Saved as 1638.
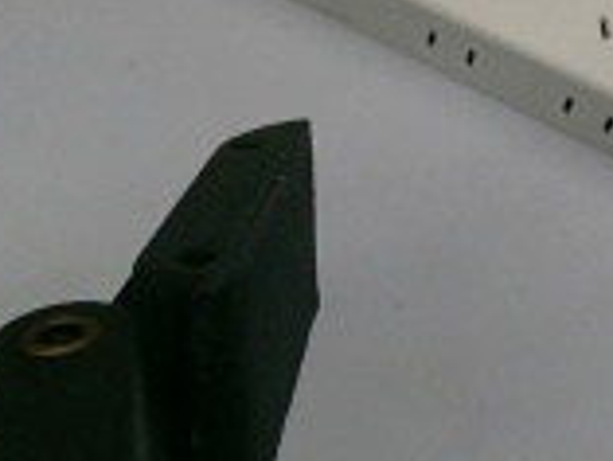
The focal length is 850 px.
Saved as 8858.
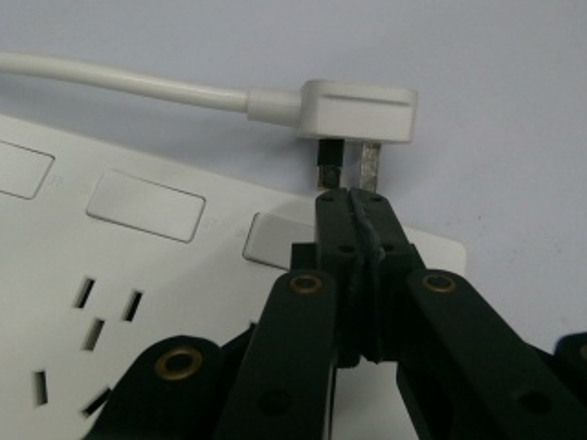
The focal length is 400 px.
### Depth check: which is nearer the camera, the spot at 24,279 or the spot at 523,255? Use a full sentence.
Comparing the spot at 24,279 with the spot at 523,255, the nearer to the camera is the spot at 24,279.

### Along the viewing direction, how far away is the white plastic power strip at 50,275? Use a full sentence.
From where the picture was taken, the white plastic power strip at 50,275 is about 0.107 m away.

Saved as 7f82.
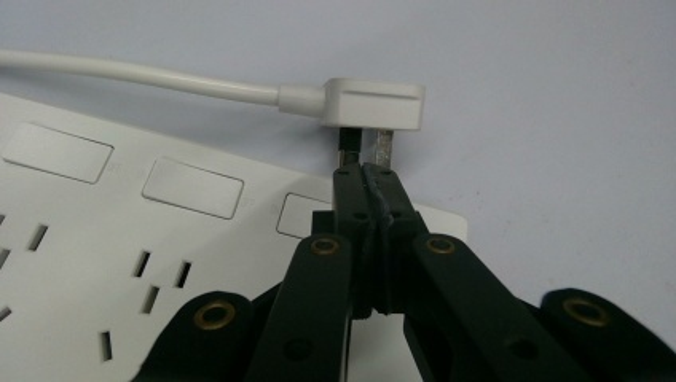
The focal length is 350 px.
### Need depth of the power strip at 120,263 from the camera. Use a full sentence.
The estimated depth of the power strip at 120,263 from the camera is 0.103 m.

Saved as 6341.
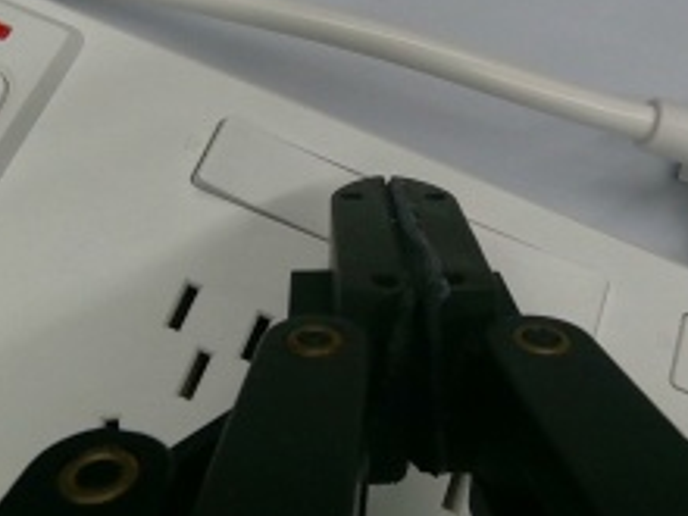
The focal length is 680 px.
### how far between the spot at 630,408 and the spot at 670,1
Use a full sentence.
The distance separating the spot at 630,408 and the spot at 670,1 is roughly 0.145 m.

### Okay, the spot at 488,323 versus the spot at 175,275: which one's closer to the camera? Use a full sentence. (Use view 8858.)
Between the spot at 488,323 and the spot at 175,275, the one closer to the camera is the spot at 488,323.

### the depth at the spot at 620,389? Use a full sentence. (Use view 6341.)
The camera sees the spot at 620,389 at a depth of 0.066 m.

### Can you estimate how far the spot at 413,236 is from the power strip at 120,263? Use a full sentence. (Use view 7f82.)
The spot at 413,236 lies at a distance from the power strip at 120,263 of about 0.086 m.

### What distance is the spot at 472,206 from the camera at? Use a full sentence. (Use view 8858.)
The distance between the lens and the spot at 472,206 is 0.147 m.

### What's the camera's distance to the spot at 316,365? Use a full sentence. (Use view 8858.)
Measured from the camera, the spot at 316,365 is 0.055 m away.

